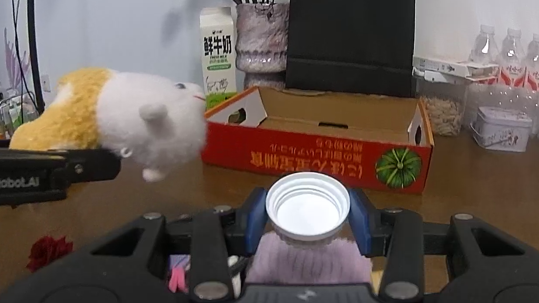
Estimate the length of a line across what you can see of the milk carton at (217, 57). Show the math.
Actual size ~ 7.3 cm
Edges: (201, 58), (235, 56)
Size in the image = sqrt((235 - 201)**2 + (58 - 56)**2) = 34 px
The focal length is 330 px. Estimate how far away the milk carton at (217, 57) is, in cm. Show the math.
Distance = focal length * actual size / size in the image = 330 * 7.3 / 34 = 70.9 cm
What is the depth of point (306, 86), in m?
0.658
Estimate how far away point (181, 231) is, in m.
0.089
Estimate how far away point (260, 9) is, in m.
0.626
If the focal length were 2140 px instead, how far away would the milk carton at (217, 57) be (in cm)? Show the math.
Distance = focal length * actual size / size in the image = 2140 * 7.3 / 34 = 459.5 cm
